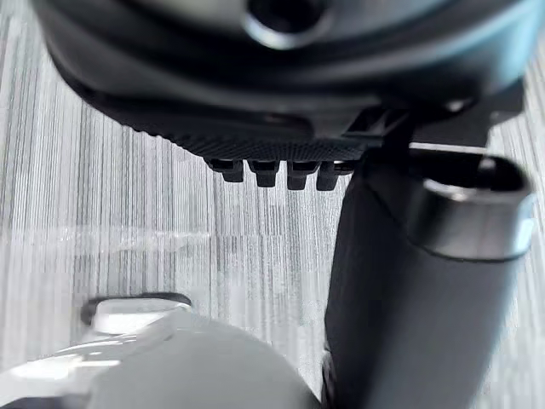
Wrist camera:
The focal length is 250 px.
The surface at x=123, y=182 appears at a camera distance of twenty-one inches.
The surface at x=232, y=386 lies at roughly seven inches from the camera.
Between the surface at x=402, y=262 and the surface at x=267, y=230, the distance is twenty-three inches.
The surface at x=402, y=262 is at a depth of two inches.
